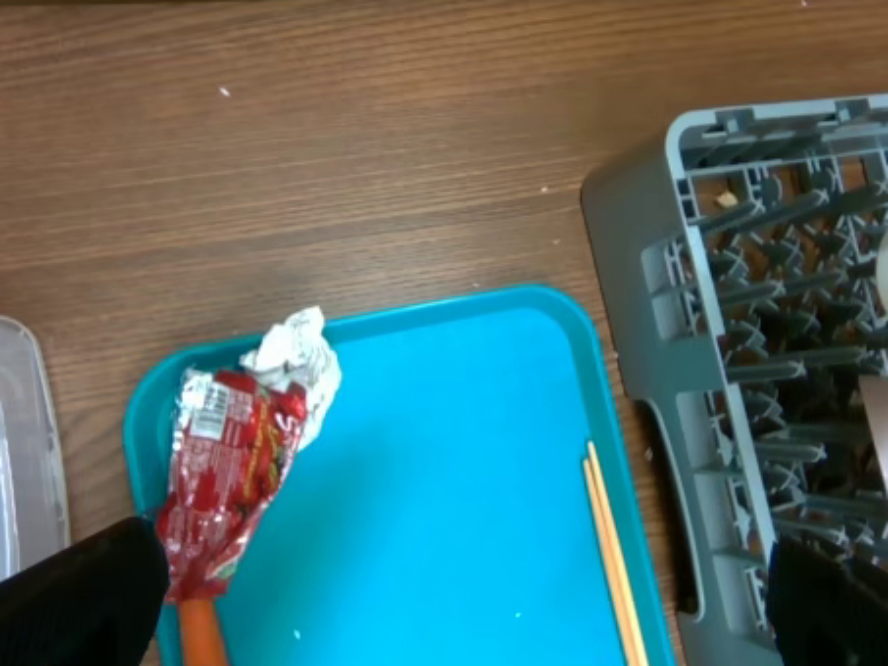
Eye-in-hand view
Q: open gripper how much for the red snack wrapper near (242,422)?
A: 5.7 centimeters.
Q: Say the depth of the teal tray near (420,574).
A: 40.5 centimeters.
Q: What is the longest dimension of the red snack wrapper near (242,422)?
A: 12.3 centimeters.
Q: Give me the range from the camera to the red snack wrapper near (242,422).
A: 35.8 centimeters.
